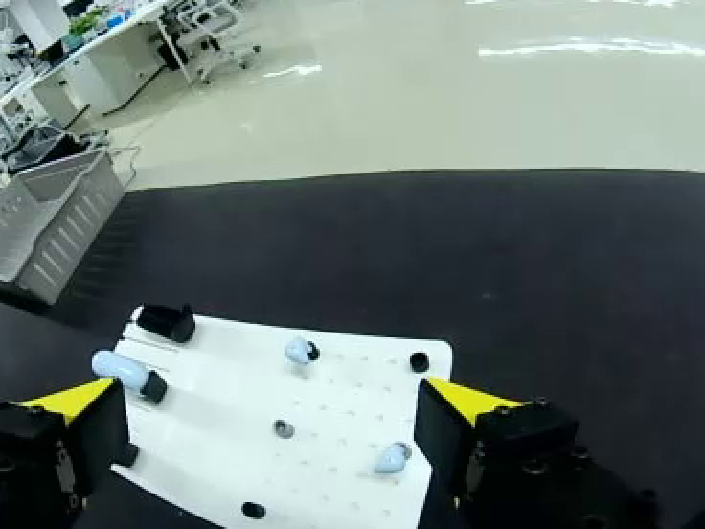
I'd like the distance from the camera to the point at (123,152).
A) 2.55 metres
B) 1.71 metres
=> A
Depth to the point at (359,165), please.
A) 0.79 metres
B) 0.38 metres
C) 1.66 metres
=> C
How far away does the point at (150,39) sit from the point where this was shot?
A) 2.34 metres
B) 4.62 metres
C) 3.29 metres
=> C
Which would the camera see as farther away: the point at (62,269) or the point at (37,138)?
A) the point at (37,138)
B) the point at (62,269)
=> A
What distance separates the point at (512,299) from the camera?
A) 0.14 metres
B) 0.28 metres
=> B
How far does the camera sit from the point at (445,96)?
A) 3.45 metres
B) 1.80 metres
=> B
